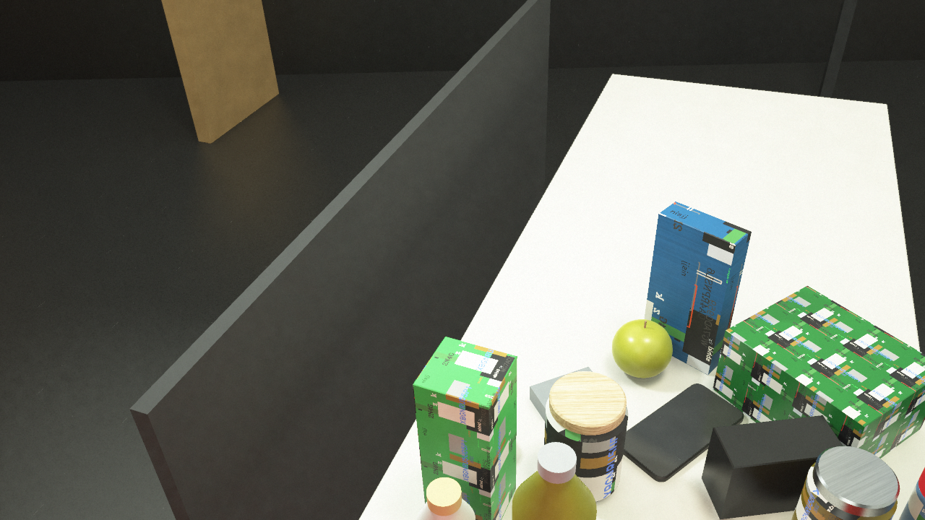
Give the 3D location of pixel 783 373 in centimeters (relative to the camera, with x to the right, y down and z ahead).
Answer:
(34.0, 12.1, 81.1)

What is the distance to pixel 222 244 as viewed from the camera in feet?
8.733

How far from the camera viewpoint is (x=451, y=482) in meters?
0.661

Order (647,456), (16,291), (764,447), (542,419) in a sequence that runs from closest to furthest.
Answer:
1. (764,447)
2. (647,456)
3. (542,419)
4. (16,291)

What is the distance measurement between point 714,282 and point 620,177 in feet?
1.631

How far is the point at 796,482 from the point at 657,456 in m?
0.141

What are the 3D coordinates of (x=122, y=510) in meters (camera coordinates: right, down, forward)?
(-0.791, 0.584, 1.780)

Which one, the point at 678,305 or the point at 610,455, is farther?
the point at 678,305

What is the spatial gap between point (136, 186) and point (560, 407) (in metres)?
2.689

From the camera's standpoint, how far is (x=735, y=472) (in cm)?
73.0

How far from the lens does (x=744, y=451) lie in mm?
741

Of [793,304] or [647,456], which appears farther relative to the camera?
[793,304]

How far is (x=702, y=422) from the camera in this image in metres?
0.867

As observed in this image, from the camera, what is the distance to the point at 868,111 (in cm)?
150.6

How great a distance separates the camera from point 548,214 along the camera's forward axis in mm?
1246

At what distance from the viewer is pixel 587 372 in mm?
783

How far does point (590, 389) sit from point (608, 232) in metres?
0.479
